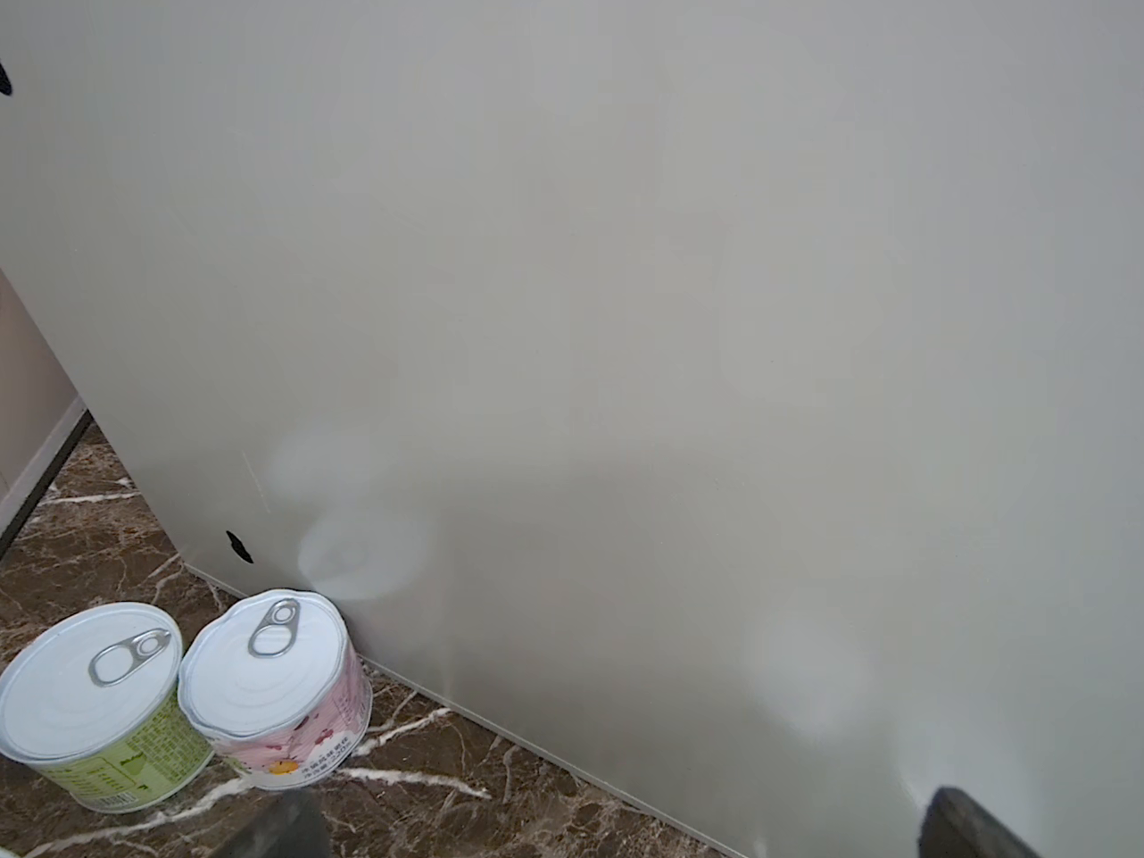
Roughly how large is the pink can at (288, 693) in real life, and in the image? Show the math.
True size ≈ 9.3 cm
Edge pixels: (218, 618), (347, 756)
Size in pixels = √((347 − 218)² + (756 − 618)²) = 189 px
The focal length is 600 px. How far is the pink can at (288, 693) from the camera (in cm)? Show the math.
Depth = focal length × true size / size in pixels = 600 × 9.3 / 189 = 29.5 cm
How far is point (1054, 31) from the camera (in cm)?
8.3
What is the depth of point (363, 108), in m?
0.135
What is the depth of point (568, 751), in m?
0.314
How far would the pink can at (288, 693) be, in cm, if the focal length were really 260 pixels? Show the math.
Depth = focal length × true size / size in pixels = 260 × 9.3 / 189 = 12.8 cm
